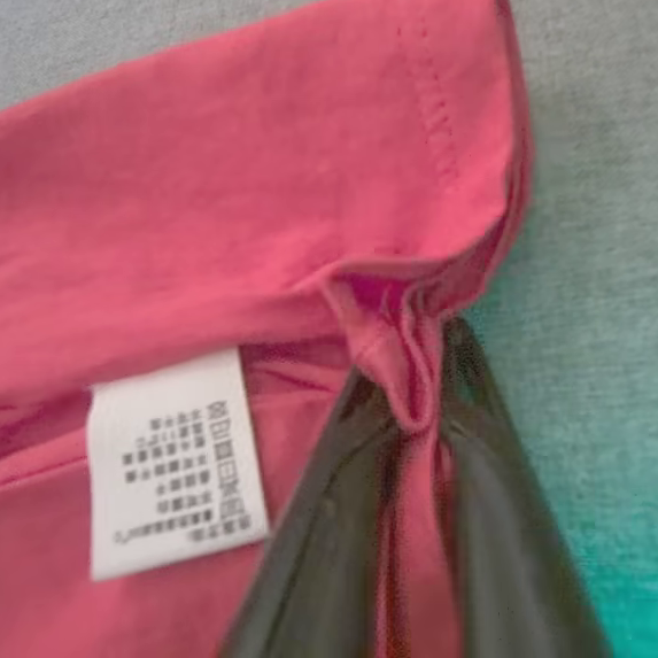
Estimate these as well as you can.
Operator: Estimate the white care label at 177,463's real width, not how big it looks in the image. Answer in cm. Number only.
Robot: 2.8
